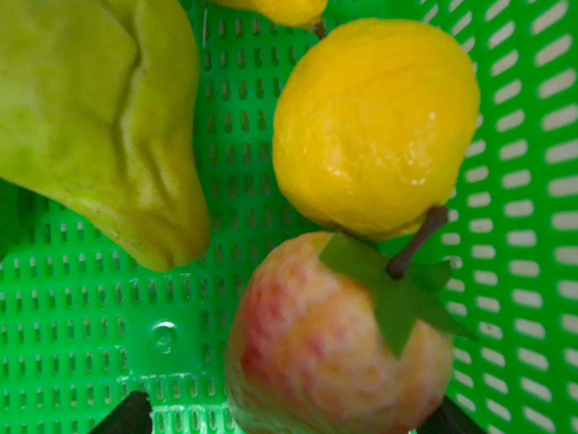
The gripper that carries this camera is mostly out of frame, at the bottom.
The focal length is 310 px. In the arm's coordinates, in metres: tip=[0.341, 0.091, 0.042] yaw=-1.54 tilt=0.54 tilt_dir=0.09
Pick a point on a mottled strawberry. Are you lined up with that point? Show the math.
Mottled strawberry: at (331, 347)
Where the gripper would land: (279, 404)
Gap right in the image: about 0.013 m
Gap up in the image: about 0.024 m
Image right, in the arm's axes = (cos(yaw), sin(yaw)) = (cos(-1.54), sin(-1.54)) = (0.031, -1.000)
Image up, in the arm's axes = (-sin(yaw), cos(yaw)) = (1.000, 0.031)
Move = gap right * image right + gap up * image up = 0.013 * (0.031, -1.000) + 0.024 * (1.000, 0.031) = (0.024, -0.012) m
New position = tip + move = (0.341, 0.091) + (0.024, -0.012) = (0.365, 0.079) m
Distance to move = sqrt(0.024^2 + (-0.012)^2) = 0.027 m
Lined up (within 0.02 m)? 0.027 >= 0.02, so no
